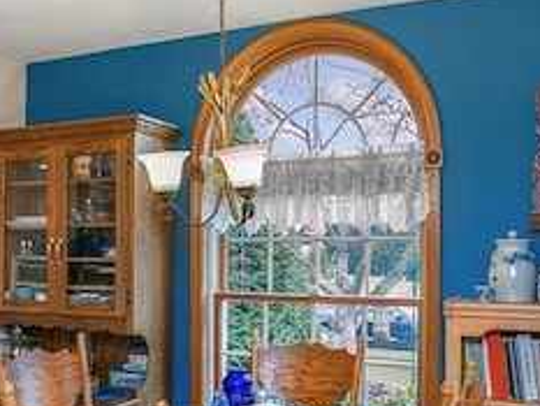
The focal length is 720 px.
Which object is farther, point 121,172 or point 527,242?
point 121,172

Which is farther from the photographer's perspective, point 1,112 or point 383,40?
point 1,112

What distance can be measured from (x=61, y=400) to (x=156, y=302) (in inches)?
32.8

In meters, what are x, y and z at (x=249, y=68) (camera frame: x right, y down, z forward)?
(-0.11, -0.66, 3.66)

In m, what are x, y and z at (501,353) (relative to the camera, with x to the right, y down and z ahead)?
(0.89, 0.59, 2.82)

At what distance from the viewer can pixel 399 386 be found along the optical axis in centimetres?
332

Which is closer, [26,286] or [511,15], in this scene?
[511,15]

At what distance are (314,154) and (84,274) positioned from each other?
1314 mm

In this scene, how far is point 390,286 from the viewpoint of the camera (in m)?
3.38

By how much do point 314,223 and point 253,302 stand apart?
53cm

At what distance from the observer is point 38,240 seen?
3.82m

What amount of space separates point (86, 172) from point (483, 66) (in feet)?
6.37

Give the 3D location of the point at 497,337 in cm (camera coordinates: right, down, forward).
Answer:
(88, 53, 285)

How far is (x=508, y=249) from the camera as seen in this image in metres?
2.93

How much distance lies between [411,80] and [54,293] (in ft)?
6.71

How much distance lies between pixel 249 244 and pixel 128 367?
0.91m

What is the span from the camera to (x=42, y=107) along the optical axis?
13.9 ft

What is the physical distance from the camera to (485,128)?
3221 mm

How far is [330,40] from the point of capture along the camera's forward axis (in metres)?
3.53

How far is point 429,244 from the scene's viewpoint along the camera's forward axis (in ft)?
10.6

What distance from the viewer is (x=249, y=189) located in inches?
92.2
